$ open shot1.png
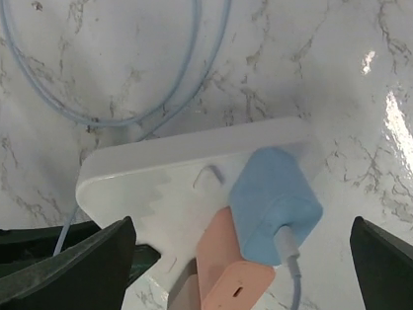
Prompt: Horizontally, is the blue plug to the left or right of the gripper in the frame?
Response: Right.

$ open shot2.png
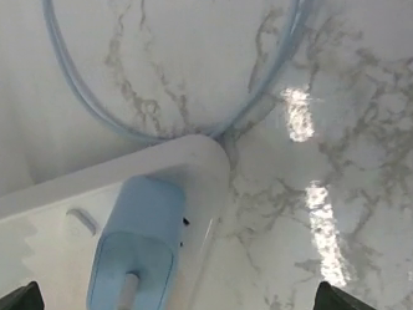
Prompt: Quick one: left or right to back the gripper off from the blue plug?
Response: Right.

